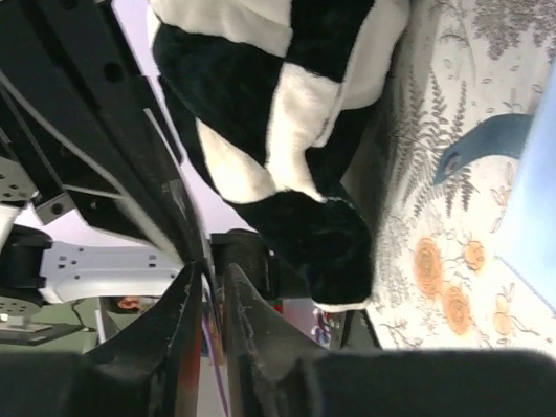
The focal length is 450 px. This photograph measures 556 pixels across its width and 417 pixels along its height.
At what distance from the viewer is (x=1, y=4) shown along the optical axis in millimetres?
157

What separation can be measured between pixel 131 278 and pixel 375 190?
282mm

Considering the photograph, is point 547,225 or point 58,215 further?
point 58,215

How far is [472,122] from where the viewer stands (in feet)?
0.845

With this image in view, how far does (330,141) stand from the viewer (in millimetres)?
350

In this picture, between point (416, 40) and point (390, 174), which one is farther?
point (390, 174)

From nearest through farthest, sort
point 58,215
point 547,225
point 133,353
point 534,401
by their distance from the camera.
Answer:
point 534,401 → point 133,353 → point 547,225 → point 58,215

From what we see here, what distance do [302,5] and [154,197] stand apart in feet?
0.593

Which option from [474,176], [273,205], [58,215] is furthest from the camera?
[273,205]

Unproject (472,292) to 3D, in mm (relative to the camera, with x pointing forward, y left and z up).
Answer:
(262, -105, -46)

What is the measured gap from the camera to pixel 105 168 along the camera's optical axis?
0.533ft

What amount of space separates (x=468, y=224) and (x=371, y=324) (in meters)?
0.191

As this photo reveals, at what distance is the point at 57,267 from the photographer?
485mm

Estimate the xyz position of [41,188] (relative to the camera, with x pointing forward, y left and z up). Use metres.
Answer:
(0.203, 0.113, 0.010)

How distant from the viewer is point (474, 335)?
0.857 feet

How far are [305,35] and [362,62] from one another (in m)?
0.043

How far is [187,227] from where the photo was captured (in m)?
0.163

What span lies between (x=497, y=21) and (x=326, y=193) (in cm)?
14.7

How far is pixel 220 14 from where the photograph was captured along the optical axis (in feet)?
1.005

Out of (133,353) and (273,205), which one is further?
(273,205)

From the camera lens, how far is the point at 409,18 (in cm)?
33.2

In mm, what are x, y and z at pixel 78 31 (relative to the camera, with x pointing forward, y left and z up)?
(169, 79, 70)

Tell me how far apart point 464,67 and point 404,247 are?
0.137 metres
